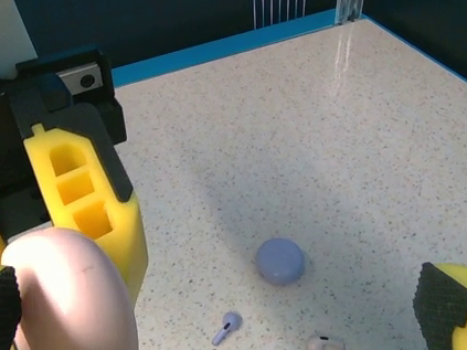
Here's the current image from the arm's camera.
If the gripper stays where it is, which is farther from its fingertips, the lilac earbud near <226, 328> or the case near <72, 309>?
lilac earbud
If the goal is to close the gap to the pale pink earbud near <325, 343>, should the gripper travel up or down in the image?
down
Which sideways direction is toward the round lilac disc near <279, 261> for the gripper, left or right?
right
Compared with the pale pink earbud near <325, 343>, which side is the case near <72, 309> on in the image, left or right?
left
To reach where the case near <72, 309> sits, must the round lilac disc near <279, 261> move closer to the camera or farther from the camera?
closer
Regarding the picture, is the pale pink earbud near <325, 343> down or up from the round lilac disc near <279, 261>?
down
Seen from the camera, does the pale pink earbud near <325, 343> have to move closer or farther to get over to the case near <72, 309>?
closer
